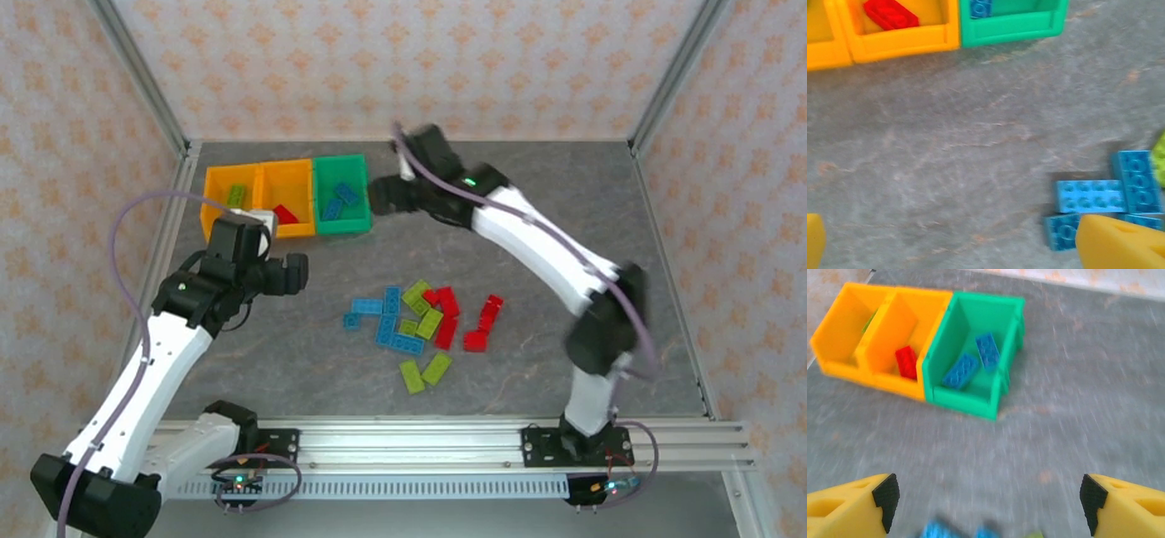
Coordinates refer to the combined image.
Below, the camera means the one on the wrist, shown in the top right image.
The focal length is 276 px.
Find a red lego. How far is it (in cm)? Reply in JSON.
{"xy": [890, 10], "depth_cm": 32.8}
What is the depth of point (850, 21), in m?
0.278
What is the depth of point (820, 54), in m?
0.294
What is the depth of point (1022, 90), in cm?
32.9
